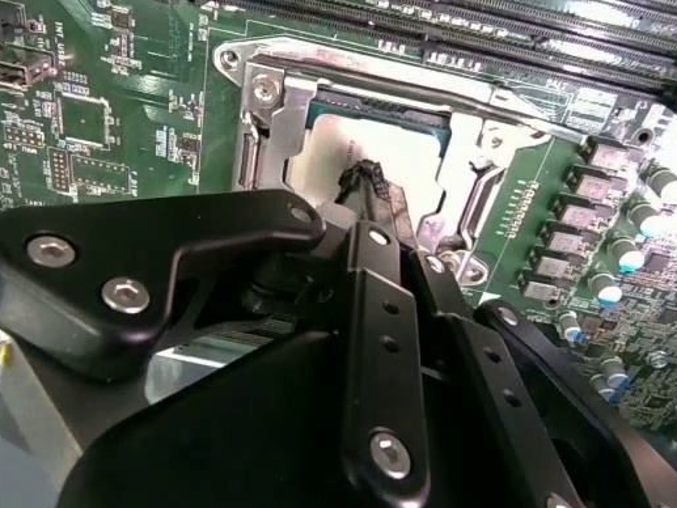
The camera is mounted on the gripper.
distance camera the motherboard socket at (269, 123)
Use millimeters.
About 159 millimeters

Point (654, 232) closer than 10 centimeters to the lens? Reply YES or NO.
NO

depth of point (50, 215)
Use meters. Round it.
About 0.08 meters

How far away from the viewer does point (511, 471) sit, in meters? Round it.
About 0.07 meters

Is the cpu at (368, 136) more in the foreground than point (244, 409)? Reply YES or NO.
NO

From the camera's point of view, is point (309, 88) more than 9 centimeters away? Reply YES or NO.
YES

